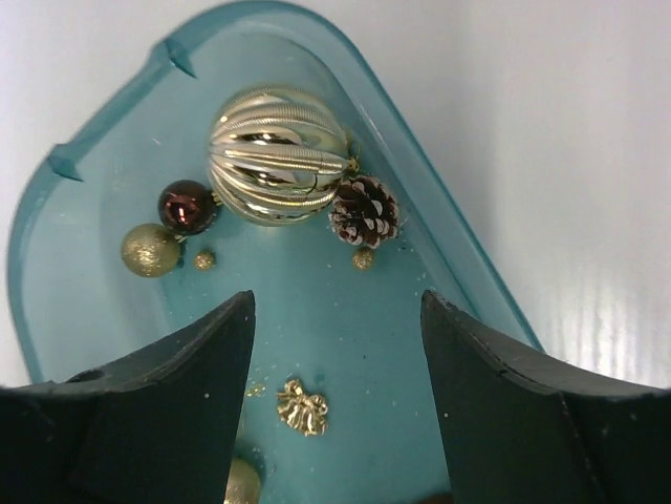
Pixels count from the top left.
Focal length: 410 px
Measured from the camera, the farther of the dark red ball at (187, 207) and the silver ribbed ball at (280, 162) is the dark red ball.
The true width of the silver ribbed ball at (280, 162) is 6.9cm.
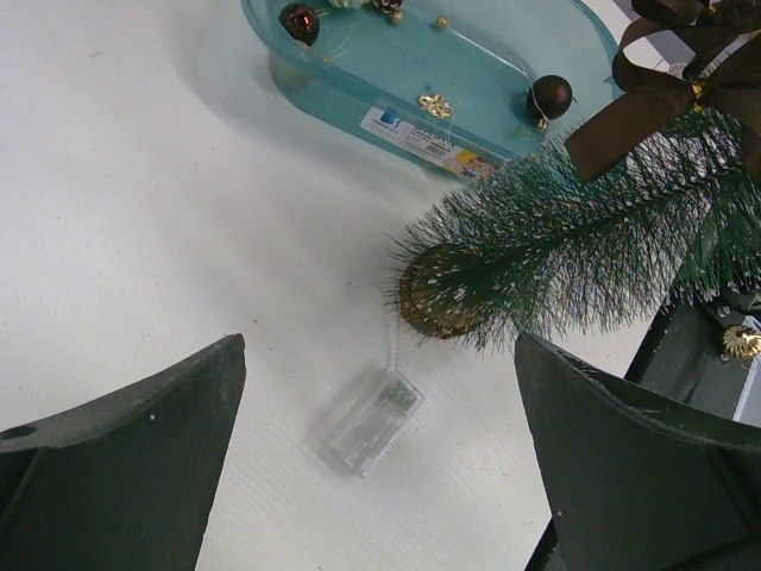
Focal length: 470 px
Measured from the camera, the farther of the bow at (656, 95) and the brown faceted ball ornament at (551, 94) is the brown faceted ball ornament.
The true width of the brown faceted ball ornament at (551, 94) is 4.7cm.
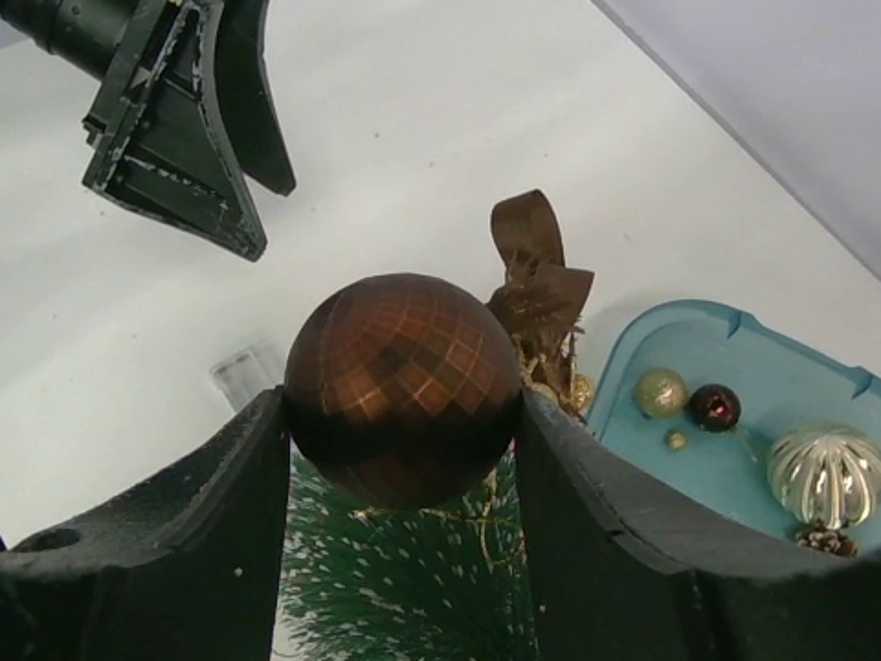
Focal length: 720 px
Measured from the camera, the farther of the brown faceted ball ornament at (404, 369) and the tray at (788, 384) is the tray.
